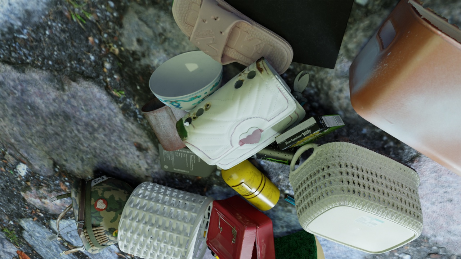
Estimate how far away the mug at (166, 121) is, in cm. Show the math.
Opposite edges: (155, 97), (184, 147)
True size ≈ 12.8 cm
Apparent size = sqrt((184 - 155)^2 + (147 - 97)^2) = 58 px
Focal length ≈ 330 px
Distance = focal length * true size / apparent size = 330 * 12.8 / 58 = 72.8 cm
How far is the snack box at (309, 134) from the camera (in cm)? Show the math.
Opposite edges: (277, 145), (339, 115)
True size ≈ 12.9 cm
Apparent size = sqrt((339 - 277)^2 + (145 - 115)^2) = 69 px
Distance = focal length * true size / apparent size = 330 * 12.9 / 69 = 61.7 cm
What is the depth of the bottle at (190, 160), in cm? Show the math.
Opposite edges: (159, 157), (216, 166)
True size ≈ 13.7 cm
Apparent size = sqrt((216 - 159)^2 + (166 - 157)^2) = 58 px
Distance = focal length * true size / apparent size = 330 * 13.7 / 58 = 77.9 cm
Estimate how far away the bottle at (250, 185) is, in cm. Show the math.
Opposite edges: (232, 167), (274, 205)
True size ≈ 12.8 cm
Apparent size = sqrt((274 - 232)^2 + (205 - 167)^2) = 57 px
Distance = focal length * true size / apparent size = 330 * 12.8 / 57 = 74.1 cm
